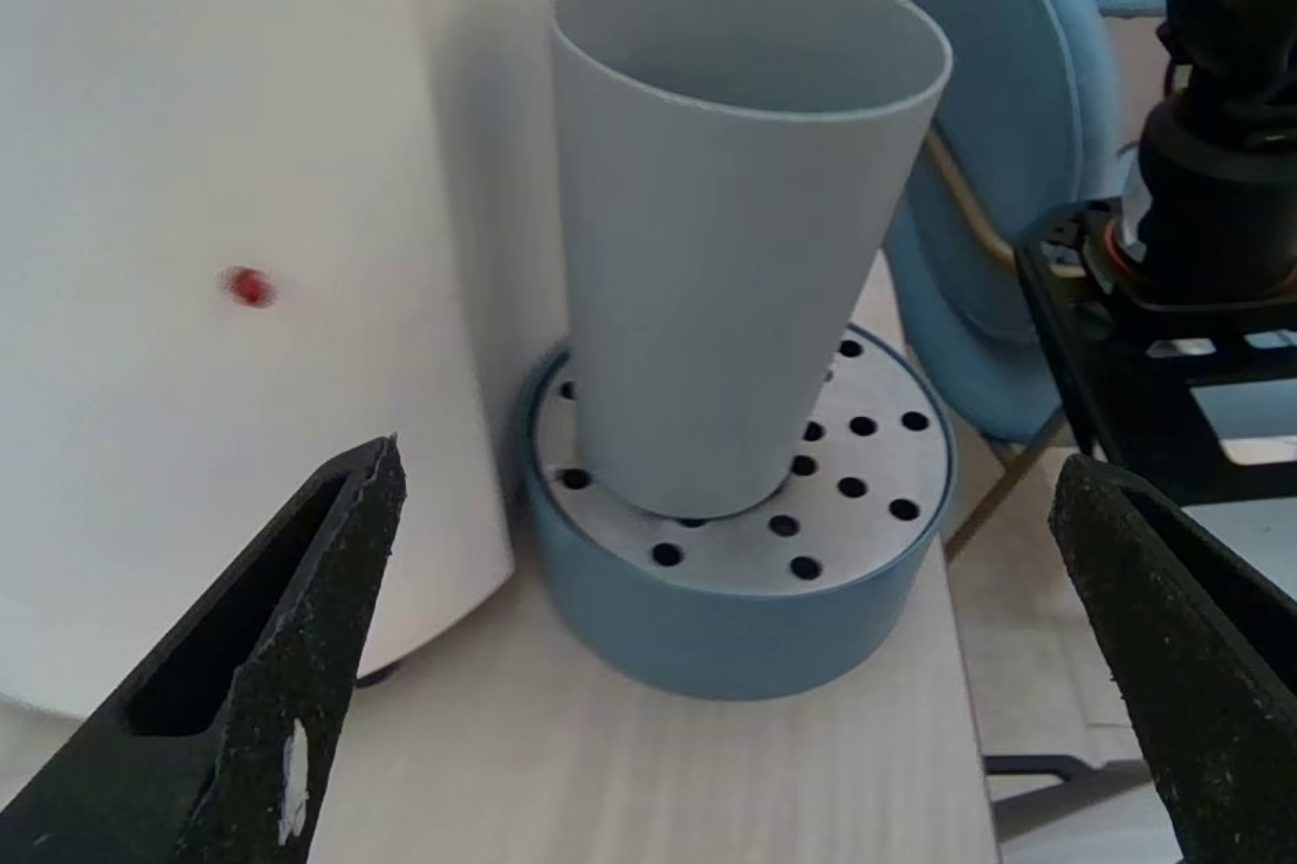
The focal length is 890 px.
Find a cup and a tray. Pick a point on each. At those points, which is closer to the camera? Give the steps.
Cup: at (731, 247), depth: about 17.2 cm
Tray: at (731, 602), depth: about 22.4 cm
Depths: 17.2 < 22.4
Closer to the camera: cup
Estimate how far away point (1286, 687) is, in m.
0.082
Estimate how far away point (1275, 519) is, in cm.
34.9
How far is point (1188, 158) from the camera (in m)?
0.400
